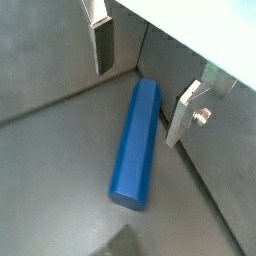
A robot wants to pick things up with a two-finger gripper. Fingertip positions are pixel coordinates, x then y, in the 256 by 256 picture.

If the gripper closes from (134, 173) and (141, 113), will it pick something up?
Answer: No

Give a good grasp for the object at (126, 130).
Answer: [[116, 135], [160, 149]]

